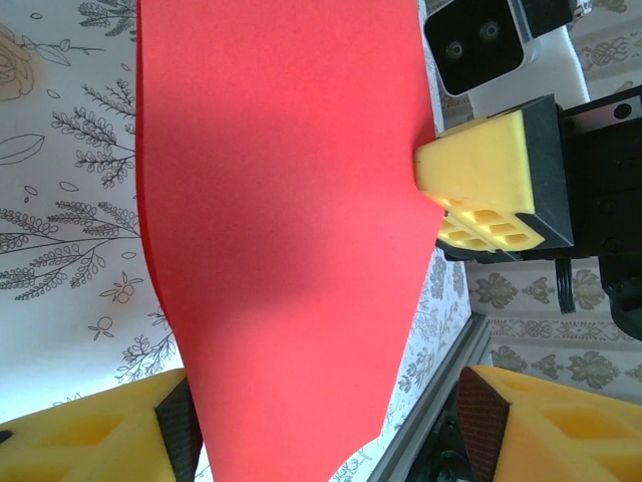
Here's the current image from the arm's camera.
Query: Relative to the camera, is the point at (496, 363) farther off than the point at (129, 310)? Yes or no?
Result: Yes
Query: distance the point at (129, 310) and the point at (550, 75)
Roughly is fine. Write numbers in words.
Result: Twenty-two centimetres
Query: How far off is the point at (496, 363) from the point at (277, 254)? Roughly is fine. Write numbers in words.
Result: Seventy-six centimetres
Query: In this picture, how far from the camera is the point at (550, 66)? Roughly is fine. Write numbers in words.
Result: Eighteen centimetres
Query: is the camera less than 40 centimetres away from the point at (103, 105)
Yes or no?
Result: Yes
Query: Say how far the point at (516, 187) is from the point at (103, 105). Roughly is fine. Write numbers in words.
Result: Seventeen centimetres
